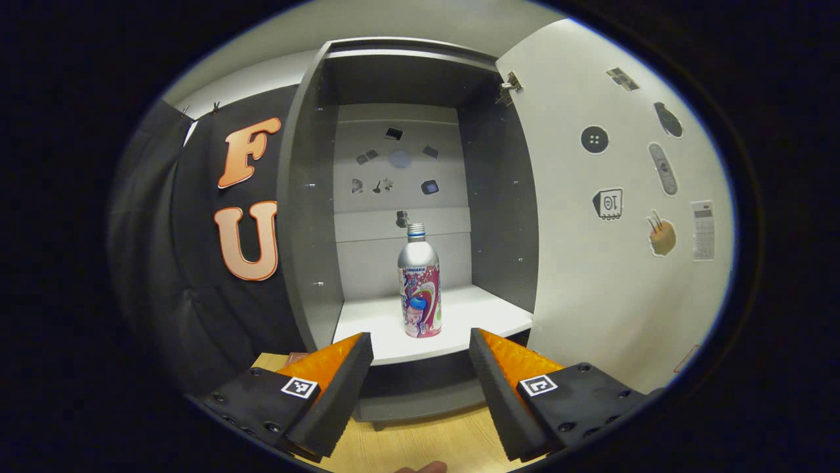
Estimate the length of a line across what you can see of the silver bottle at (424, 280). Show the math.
Physical span ≈ 6.0 cm
Edges: (399, 281), (439, 280)
Apparent span = √((439 − 399)² + (281 − 280)²) = 40 px
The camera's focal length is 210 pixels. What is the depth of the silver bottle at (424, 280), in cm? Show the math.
Depth = focal length × physical span / apparent span = 210 × 6.0 / 40 = 31.5 cm
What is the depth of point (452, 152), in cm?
59.9
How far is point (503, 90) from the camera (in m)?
0.329
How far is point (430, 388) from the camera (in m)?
0.379
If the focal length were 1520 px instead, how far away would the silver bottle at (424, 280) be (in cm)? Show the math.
Depth = focal length × physical span / apparent span = 1520 × 6.0 / 40 = 228.0 cm
